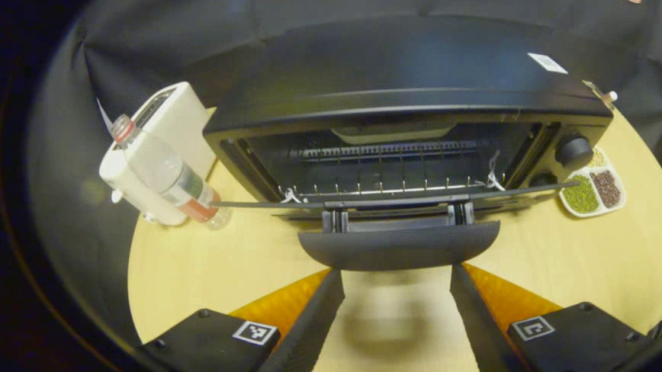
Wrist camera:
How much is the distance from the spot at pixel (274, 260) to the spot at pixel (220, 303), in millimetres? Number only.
118
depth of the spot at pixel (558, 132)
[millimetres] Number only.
110
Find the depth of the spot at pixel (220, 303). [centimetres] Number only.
27.7
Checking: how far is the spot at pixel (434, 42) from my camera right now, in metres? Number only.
0.176
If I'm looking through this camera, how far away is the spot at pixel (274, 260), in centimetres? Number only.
29.5
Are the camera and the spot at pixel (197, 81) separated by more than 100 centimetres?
No.
